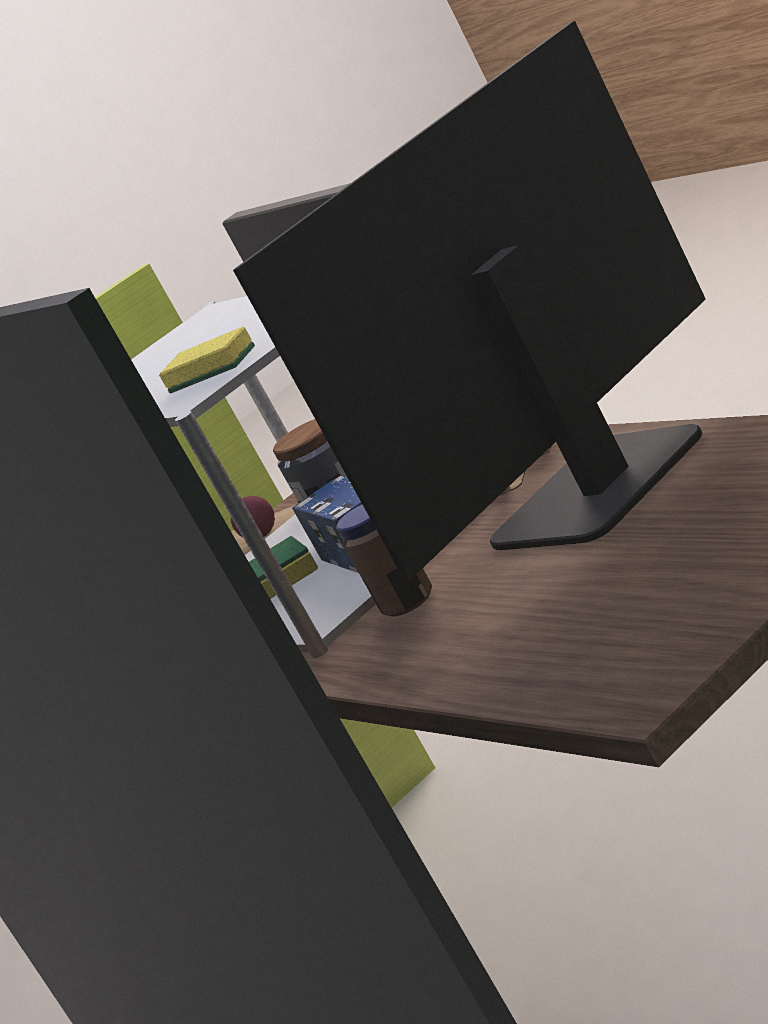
- the spot at 446,211 observed depth: 2.00 m
- distance camera to the monitor at 486,313: 2.02 m
- the jar at 380,566 camera depth: 2.05 m
